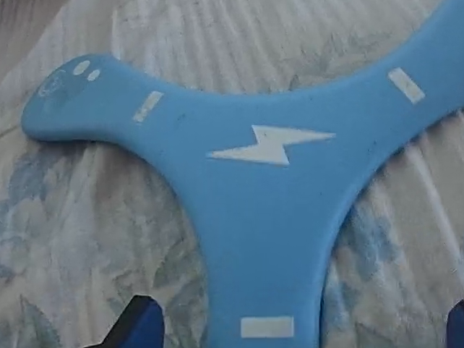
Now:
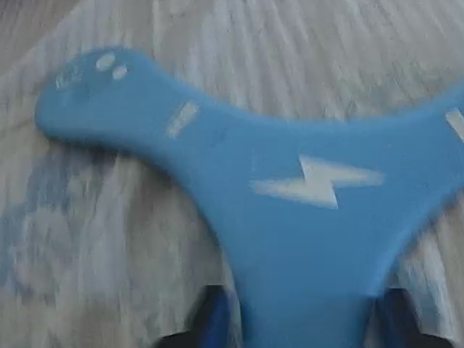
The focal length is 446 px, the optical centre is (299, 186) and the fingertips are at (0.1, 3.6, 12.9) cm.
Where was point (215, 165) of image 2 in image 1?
[177, 141]
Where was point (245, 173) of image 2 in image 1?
[204, 145]
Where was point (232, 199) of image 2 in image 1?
[193, 168]
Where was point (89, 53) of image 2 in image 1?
[66, 64]
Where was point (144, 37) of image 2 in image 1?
[106, 48]
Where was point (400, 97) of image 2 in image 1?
[339, 64]
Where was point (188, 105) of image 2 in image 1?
[153, 94]
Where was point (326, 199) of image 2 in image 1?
[278, 160]
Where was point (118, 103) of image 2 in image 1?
[92, 100]
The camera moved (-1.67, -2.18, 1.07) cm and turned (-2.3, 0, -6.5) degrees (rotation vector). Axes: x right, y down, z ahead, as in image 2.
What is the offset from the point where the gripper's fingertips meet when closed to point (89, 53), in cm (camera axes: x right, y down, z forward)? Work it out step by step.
In image 1: (66, 64)
Lens distortion: too large to triangulate
Depth by eye: about 17.6 cm
Right of the camera: about -9.3 cm
Down from the camera: about -5.9 cm
Offset = (right, down, depth) - fingertips = (-9.3, -5.9, 17.6) - (0.1, 3.6, 12.9) = (-9.4, -9.5, 4.7) cm
Between the fingers? no
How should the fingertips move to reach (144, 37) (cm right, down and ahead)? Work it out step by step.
In image 1: (106, 48)
Lens distortion: too large to triangulate
Depth by eye: about 19.0 cm
Right of the camera: about -7.2 cm
Down from the camera: about -6.9 cm
Offset = (right, down, depth) - fingertips = (-7.2, -6.9, 19.0) - (0.1, 3.6, 12.9) = (-7.3, -10.5, 6.1) cm
Between the fingers? no
